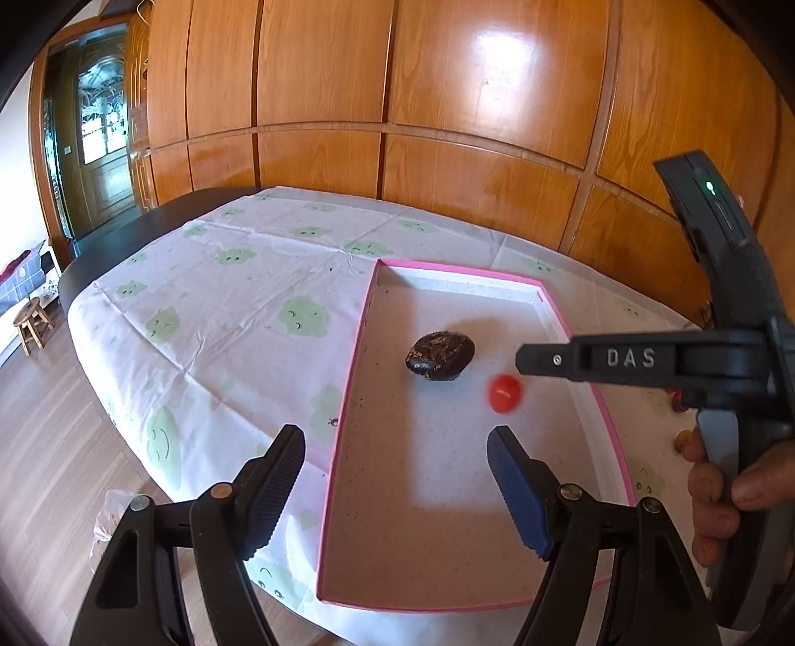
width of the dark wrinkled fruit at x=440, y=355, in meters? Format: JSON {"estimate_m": 0.040}
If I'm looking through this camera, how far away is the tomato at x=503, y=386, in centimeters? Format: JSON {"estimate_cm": 19.9}
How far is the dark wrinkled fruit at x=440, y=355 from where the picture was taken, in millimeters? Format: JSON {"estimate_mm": 214}
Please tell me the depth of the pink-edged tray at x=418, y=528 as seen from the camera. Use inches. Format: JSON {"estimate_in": 6.0}
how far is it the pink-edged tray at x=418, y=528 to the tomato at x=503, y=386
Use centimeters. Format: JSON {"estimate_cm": 10.8}
